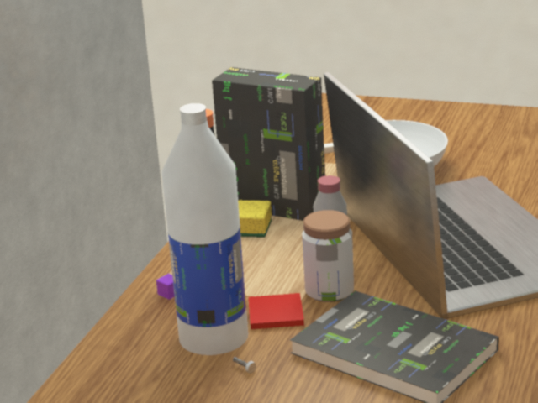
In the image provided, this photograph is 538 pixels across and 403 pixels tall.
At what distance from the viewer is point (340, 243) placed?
159.7 centimetres

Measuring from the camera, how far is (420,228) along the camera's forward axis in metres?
1.56

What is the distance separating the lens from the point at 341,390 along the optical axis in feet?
4.76

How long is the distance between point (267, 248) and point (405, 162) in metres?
0.32

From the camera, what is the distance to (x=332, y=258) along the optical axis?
5.254 ft

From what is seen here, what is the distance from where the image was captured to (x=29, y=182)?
2.05 metres

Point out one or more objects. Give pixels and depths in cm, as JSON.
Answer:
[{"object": "tile", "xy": [276, 311], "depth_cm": 160.6}, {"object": "bottle", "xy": [204, 238], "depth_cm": 146.8}]

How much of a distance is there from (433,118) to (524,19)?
11.267 ft

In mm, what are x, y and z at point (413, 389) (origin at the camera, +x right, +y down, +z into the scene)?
(166, 217, 1426)

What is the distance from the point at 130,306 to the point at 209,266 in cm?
21.8

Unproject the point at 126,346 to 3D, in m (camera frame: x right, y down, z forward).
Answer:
(-0.180, 0.183, 1.568)

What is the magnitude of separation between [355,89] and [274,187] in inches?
117.83

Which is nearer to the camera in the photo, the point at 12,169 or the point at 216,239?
the point at 216,239

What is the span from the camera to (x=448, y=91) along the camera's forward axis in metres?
4.72

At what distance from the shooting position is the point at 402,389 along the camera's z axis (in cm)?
143.6

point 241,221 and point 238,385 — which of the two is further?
point 241,221

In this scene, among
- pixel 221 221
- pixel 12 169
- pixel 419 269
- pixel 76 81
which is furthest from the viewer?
pixel 76 81

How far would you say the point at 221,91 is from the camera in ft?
5.99
